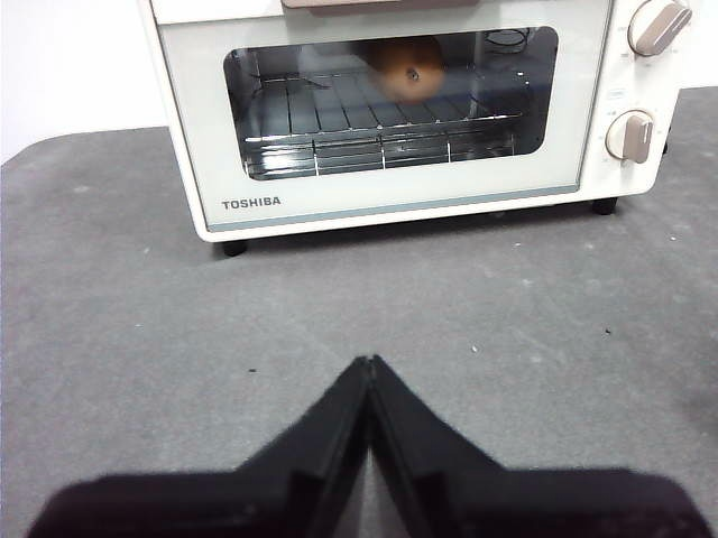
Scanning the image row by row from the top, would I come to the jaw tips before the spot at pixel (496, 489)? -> Yes.
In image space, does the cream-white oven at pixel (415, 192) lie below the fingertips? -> No.
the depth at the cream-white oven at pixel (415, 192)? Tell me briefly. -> In camera coordinates, the cream-white oven at pixel (415, 192) has a depth of 0.386 meters.
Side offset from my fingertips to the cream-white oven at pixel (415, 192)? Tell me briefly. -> Taken left-right from the claw, the cream-white oven at pixel (415, 192) is located 0.036 meters right.
